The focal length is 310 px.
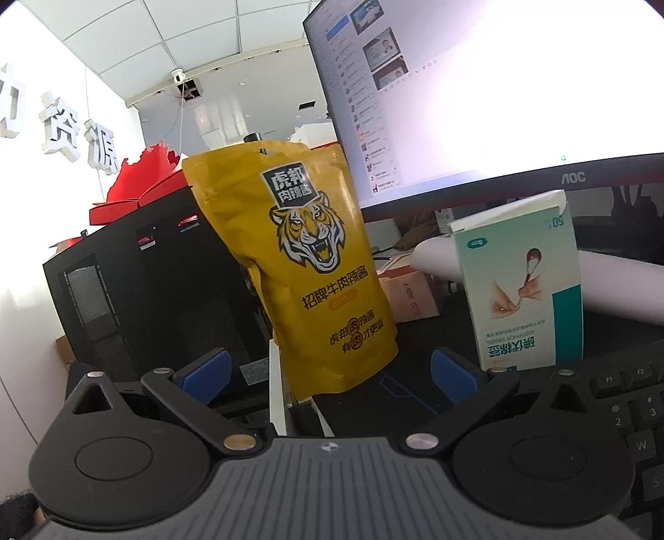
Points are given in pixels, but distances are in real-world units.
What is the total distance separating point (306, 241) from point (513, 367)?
170 mm

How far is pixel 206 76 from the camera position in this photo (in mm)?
2280

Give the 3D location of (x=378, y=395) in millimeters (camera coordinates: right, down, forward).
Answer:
(37, 89, 224)

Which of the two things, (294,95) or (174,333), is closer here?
(174,333)

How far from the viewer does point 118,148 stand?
5.778 ft

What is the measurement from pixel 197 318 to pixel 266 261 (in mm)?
344

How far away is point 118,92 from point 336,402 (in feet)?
9.792

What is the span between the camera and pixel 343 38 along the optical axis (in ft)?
1.066

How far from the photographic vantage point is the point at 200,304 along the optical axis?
19.69 inches

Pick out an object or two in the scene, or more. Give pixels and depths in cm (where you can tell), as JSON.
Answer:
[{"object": "white roll", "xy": [614, 287]}, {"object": "black keyboard", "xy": [623, 416]}, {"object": "black computer tower", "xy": [158, 291], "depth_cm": 48.5}, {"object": "monitor", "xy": [498, 83], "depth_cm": 20.0}]

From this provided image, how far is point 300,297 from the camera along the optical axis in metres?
0.229

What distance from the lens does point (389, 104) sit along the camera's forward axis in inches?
12.40

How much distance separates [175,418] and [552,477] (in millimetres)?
84

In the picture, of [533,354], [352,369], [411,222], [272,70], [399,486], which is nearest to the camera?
[399,486]

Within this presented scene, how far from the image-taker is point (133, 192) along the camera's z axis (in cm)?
54.4

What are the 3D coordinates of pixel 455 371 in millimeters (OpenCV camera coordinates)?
(45, 33, 103)

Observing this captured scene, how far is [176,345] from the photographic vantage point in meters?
0.503
